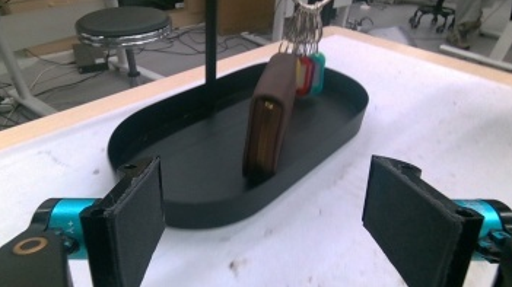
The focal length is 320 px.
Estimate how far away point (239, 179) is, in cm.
28.0
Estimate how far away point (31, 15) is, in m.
1.45
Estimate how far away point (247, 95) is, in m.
0.40
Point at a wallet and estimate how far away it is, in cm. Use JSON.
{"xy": [272, 105], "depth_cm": 21.8}
